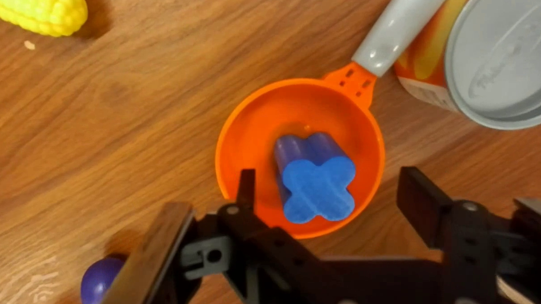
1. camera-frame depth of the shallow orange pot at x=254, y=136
8.3 in
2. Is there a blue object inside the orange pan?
Yes, there is.
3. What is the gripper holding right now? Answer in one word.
Nothing
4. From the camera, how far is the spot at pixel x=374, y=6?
7.5 in
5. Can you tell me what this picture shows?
A black gripper is over a wood-grain surface with an orange toy pan holding a blue lobed block, along with a can, a yellow toy corn and a purple object near the edges.
